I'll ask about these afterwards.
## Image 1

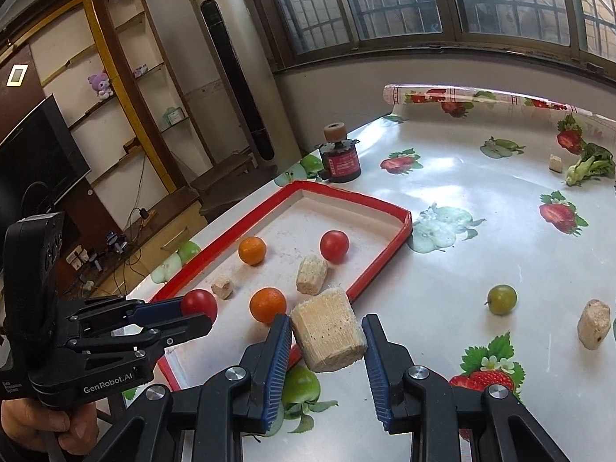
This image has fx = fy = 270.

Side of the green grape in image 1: right.
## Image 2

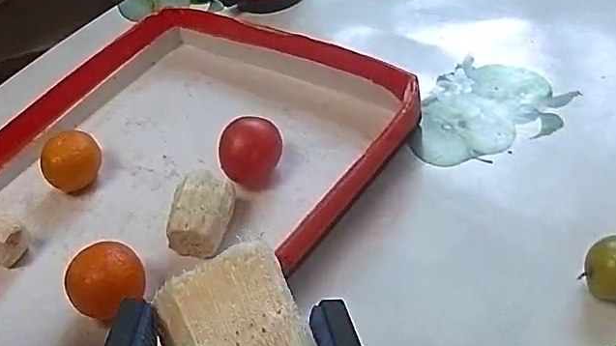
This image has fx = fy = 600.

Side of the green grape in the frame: right.
